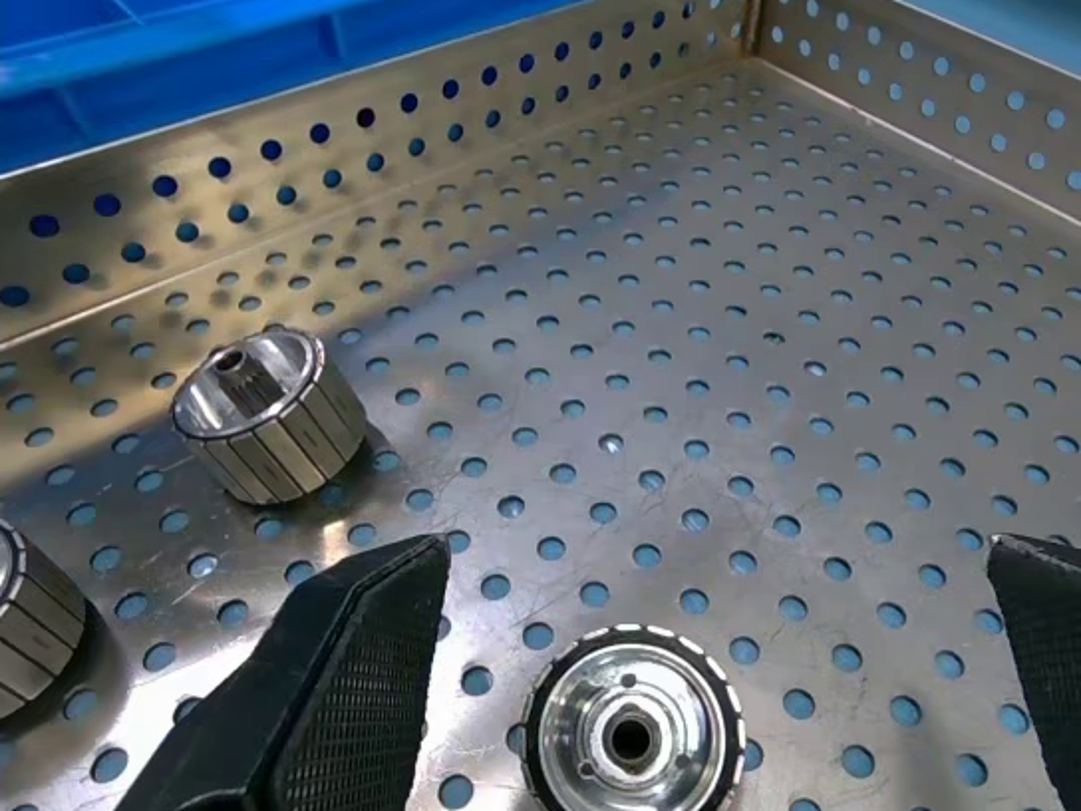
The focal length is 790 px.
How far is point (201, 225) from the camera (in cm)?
22.7
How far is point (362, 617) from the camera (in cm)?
7.5
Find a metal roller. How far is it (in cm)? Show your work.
Pixel: (267, 412)
Endpoints: (222, 346), (317, 488)
Apparent size = sqrt((317 - 222)**2 + (488 - 346)**2) = 171 px
Physical size ~ 3.8 cm
Depth = focal length * physical size / apparent size = 790 * 3.8 / 171 = 17.6 cm
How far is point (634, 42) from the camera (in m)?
0.289
